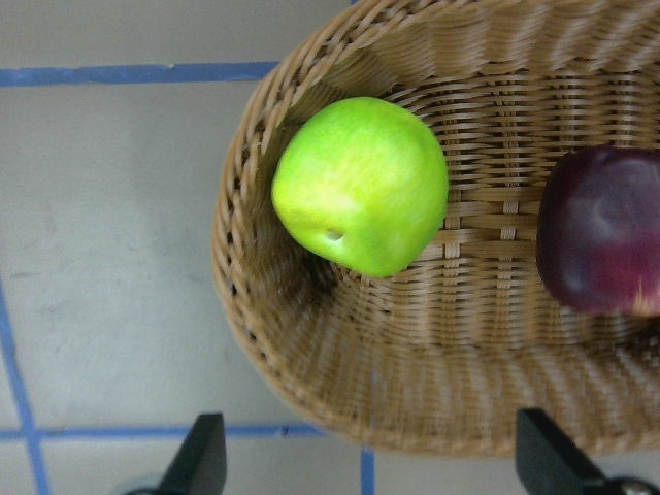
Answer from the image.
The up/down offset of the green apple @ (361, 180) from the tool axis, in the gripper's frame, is 81 mm up.
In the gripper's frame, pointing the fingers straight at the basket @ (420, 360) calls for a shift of 42 mm right and 26 mm down.
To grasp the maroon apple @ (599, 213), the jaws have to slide right.
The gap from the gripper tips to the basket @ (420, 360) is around 142 mm.
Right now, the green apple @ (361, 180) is 97 mm from the gripper tips.
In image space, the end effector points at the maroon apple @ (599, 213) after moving up.
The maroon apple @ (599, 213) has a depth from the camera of 225 mm.
